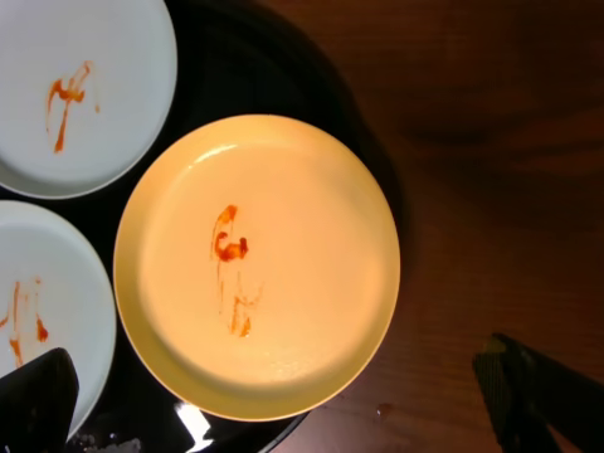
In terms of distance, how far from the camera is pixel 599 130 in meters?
0.268

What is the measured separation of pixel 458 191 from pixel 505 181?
2.9cm

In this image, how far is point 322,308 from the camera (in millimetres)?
251

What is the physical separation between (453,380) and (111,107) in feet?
0.962

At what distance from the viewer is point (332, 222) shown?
25.6 cm

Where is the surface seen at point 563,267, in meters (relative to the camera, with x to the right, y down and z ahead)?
(0.158, 0.025, 0.262)

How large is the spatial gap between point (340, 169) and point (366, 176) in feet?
0.066

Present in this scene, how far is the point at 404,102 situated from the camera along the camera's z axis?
28.0 centimetres

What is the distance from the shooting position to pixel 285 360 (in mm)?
251

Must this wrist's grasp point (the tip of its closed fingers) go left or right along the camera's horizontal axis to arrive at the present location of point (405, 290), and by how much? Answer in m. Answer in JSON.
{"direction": "right", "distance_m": 0.074}

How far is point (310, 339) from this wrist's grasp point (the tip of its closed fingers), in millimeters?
160

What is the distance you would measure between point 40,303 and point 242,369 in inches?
6.07

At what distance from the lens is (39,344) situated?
27.2 centimetres

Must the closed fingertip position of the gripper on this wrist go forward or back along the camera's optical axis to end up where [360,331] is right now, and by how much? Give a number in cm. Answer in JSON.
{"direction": "forward", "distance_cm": 14.6}

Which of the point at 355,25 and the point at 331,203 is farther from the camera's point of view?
the point at 355,25

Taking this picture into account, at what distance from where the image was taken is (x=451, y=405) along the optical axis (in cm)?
25.9

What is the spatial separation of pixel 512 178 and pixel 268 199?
0.155 m

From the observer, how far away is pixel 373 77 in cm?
28.3

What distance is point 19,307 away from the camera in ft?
0.907

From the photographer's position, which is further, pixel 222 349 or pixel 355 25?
pixel 355 25

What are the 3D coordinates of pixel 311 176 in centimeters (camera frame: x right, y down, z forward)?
(0.5, -3.1, 26.0)

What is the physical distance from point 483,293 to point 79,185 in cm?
28.2

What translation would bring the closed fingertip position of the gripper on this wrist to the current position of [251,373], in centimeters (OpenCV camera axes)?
(-2.3, 5.7, 15.9)

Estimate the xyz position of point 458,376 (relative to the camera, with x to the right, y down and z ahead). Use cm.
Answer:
(9.6, 9.3, 26.1)

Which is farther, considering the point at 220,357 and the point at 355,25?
the point at 355,25
